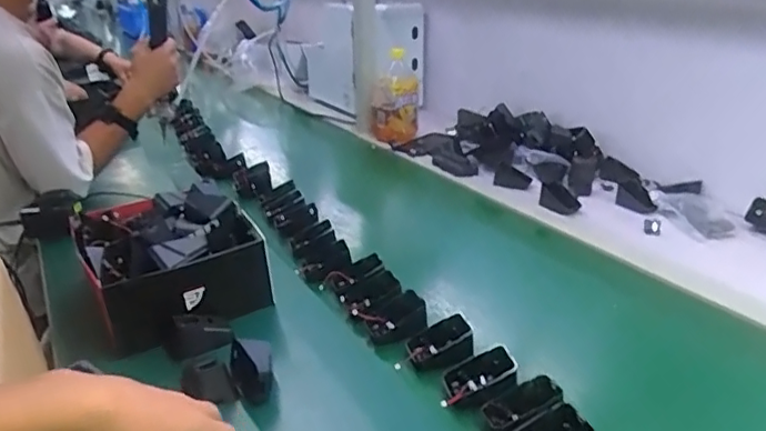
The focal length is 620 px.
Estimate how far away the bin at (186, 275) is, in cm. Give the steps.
Endpoints: (93, 292), (261, 232)
True size ≈ 22.4 cm
Size in the image = √((261 - 93)² + (292 - 232)²) = 178 px
Distance = focal length · true size / size in the image = 620 · 22.4 / 178 = 78.0 cm
